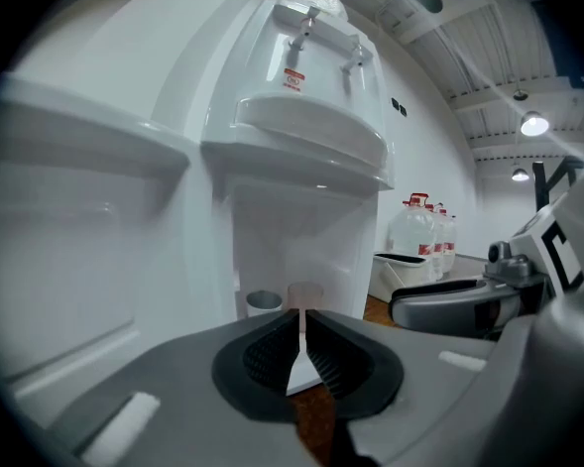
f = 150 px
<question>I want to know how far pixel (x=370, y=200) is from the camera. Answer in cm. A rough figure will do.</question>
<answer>27</answer>
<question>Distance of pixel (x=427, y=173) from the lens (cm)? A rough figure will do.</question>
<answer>106</answer>
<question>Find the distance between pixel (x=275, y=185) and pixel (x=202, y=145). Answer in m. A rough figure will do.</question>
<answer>0.10</answer>
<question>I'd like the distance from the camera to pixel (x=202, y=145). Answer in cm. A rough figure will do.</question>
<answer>12</answer>
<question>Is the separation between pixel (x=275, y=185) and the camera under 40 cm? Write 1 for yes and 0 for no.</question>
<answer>1</answer>
